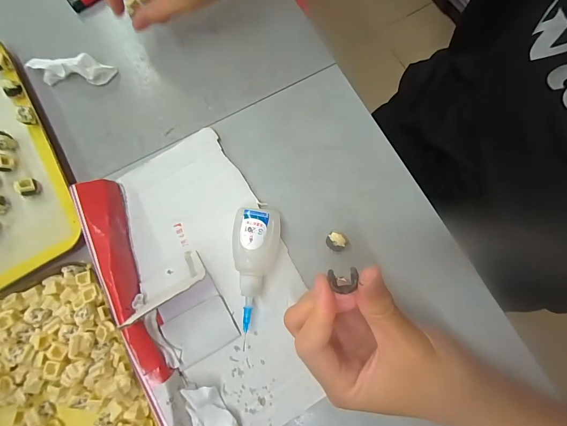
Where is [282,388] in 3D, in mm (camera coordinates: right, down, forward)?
(-1, 131, 227)

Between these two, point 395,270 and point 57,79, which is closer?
point 395,270

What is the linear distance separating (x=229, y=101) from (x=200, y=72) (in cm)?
4.4

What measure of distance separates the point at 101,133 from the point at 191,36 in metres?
0.130

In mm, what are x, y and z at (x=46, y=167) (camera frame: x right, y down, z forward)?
(-208, -40, 266)

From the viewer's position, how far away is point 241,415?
0.224m

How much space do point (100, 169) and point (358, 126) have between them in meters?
0.237

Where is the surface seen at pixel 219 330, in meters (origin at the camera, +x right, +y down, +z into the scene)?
(-0.050, 0.091, 0.236)

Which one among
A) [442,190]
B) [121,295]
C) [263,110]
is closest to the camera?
[121,295]

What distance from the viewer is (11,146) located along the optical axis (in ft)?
0.897

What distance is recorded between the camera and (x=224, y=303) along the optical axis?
241 mm

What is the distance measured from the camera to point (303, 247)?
0.253m

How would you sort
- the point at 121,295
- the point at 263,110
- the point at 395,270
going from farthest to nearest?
the point at 263,110 > the point at 395,270 > the point at 121,295

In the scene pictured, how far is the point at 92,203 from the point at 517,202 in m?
0.412

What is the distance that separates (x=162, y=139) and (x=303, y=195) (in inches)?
5.54

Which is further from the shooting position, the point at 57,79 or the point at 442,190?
the point at 442,190

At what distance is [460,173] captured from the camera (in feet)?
1.142

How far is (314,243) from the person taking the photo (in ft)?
0.835

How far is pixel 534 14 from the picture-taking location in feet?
0.822

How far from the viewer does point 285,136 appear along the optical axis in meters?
0.275

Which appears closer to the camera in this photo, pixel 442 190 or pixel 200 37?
pixel 200 37

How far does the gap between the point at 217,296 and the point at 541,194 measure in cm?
33.8

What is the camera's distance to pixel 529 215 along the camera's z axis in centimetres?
31.8
